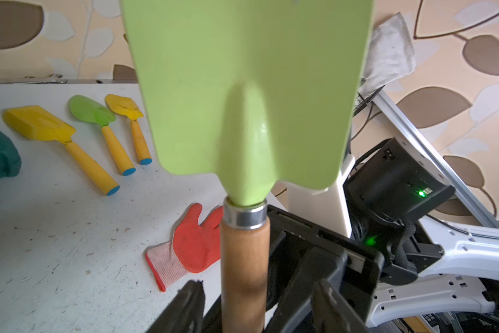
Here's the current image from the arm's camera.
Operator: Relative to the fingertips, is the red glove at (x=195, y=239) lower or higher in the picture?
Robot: In the picture, the red glove at (x=195, y=239) appears higher than the fingertips.
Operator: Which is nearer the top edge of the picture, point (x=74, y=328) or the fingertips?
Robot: The fingertips are closer to the top edge than point (x=74, y=328).
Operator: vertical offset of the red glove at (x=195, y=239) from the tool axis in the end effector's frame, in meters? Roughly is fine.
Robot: The up/down move of the end effector in its own frame that lines it up with the red glove at (x=195, y=239) is 0.20 m down.
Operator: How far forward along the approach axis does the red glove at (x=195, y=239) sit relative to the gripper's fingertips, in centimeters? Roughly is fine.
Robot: To be level with the red glove at (x=195, y=239), the gripper must still advance 25 cm.
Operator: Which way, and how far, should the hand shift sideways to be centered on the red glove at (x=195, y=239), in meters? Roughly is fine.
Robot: The left/right displacement of the red glove at (x=195, y=239) relative to the tool tip is 0.13 m left.
